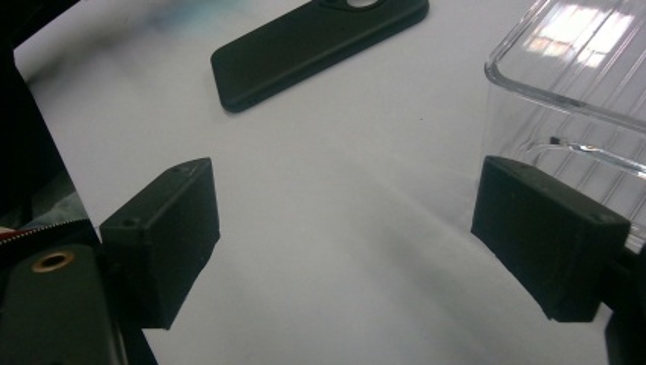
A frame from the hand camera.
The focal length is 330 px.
So how far away from us is the surface at (287, 203) in this picture? 7.3 inches
What's the distance from my viewpoint to the surface at (566, 315)? 2.8 inches
Can you tell me which is farther away, the surface at (494, 288) or the surface at (157, 133)? The surface at (157, 133)
How far is the surface at (287, 317) from where the picture was taken? 6.0 inches
Tell me how far into the scene the surface at (290, 339) sits, measured from the camera. 5.8 inches
For this image, determine the depth of the surface at (374, 57). 8.9 inches
Find the distance between the surface at (494, 288) and the surface at (290, 339). 3.5 inches
